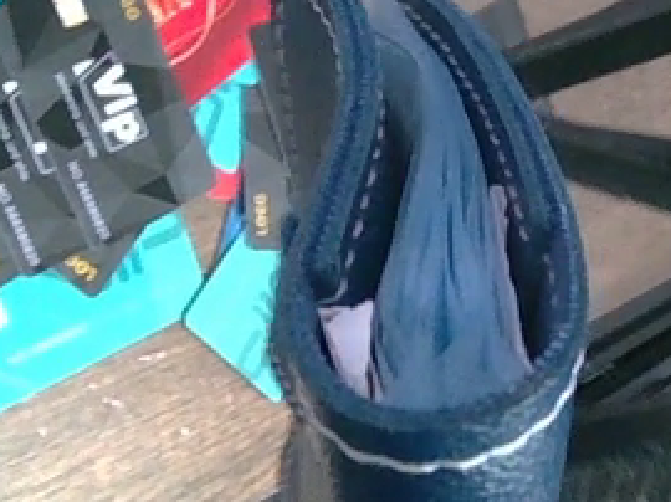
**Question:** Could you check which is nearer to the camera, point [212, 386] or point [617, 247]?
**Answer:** point [212, 386]

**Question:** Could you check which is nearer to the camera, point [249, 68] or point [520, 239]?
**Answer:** point [520, 239]

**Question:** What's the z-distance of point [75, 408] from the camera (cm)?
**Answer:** 32.8 centimetres

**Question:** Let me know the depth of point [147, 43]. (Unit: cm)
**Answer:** 34.1 centimetres

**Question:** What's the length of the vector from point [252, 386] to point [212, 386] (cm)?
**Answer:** 1.7 centimetres

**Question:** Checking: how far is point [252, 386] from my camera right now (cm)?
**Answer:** 37.4 centimetres

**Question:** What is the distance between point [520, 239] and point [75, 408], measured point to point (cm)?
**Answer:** 28.2 centimetres

